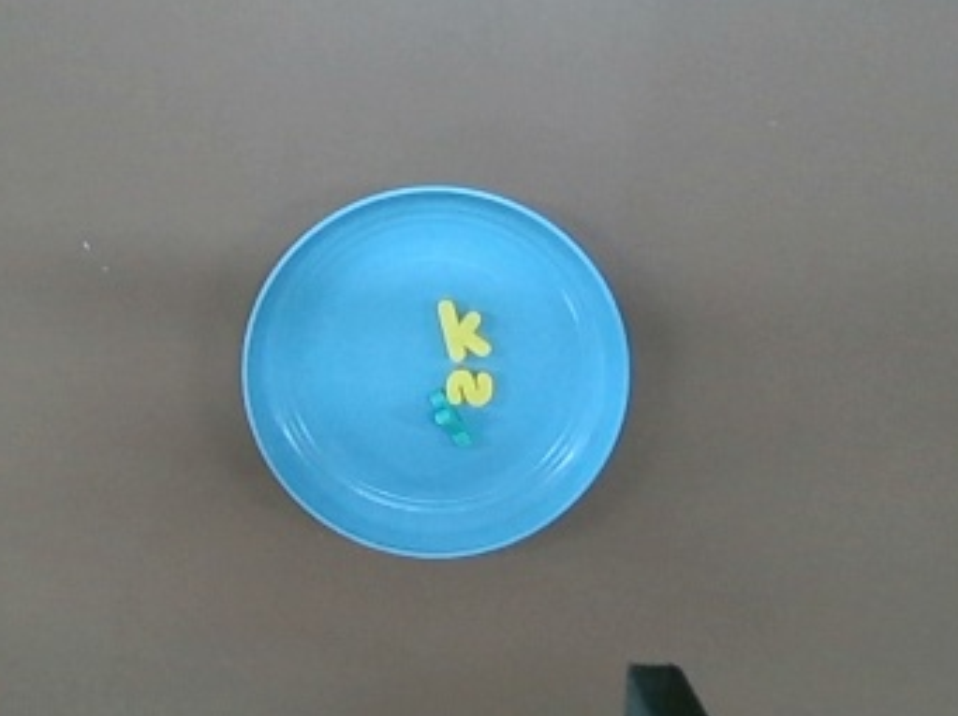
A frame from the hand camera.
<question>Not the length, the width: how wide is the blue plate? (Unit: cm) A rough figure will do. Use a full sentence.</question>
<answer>The blue plate measures 20cm across.</answer>
